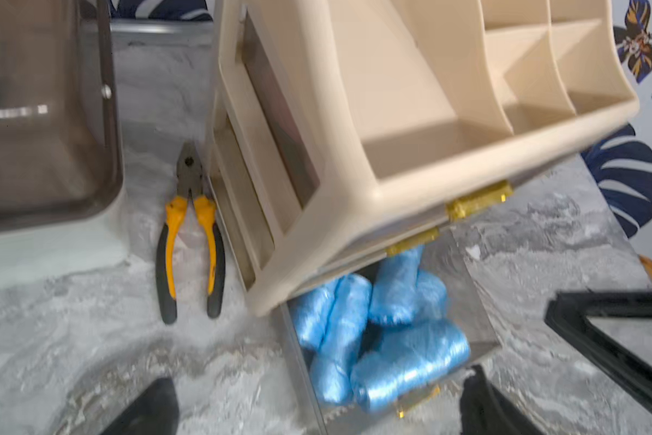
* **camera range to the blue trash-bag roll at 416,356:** 29.9 centimetres
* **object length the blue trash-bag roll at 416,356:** 10.4 centimetres
